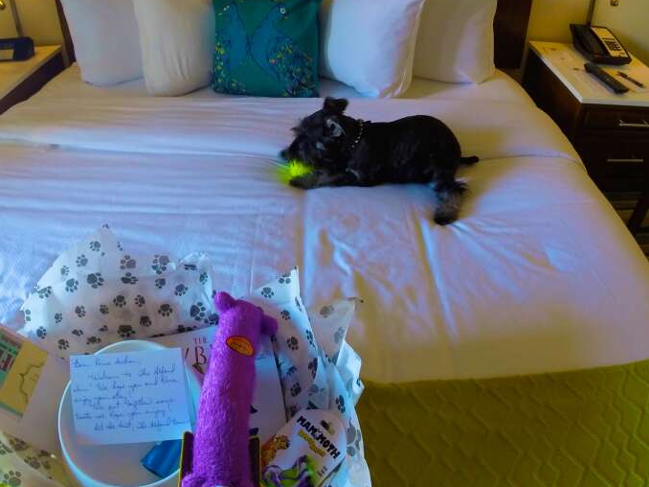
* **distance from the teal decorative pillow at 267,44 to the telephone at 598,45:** 1.31 meters.
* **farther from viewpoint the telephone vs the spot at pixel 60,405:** The telephone.
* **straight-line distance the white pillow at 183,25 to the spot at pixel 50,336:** 1.48 meters.
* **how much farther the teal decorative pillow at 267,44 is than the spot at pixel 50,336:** 1.10 meters.
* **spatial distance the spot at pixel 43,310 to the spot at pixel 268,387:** 0.48 meters.
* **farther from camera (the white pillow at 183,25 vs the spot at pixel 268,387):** The white pillow at 183,25.
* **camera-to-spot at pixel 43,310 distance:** 1.47 meters.
